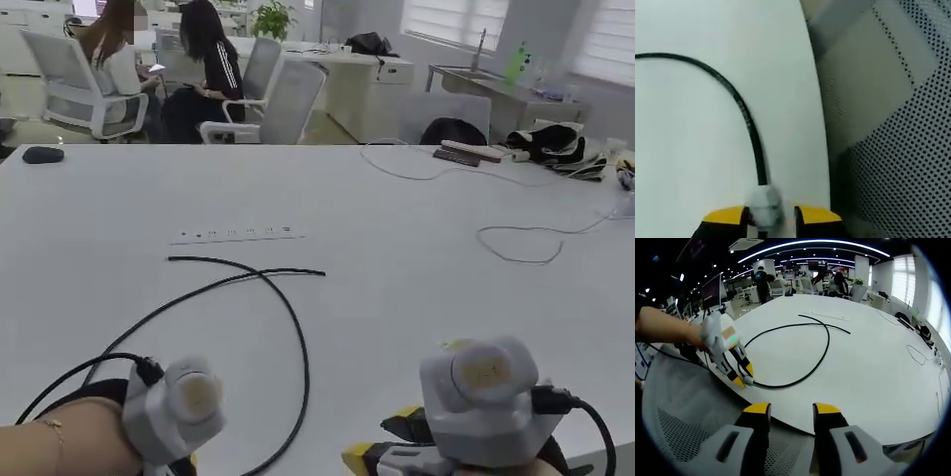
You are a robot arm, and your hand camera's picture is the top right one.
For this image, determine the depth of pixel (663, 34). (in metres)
0.17 metres.
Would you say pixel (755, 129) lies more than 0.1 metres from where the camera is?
yes
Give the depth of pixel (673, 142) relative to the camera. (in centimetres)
12 centimetres or so.
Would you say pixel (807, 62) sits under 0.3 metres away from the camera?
yes
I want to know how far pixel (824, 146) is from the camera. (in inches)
It's roughly 6 inches from the lens.
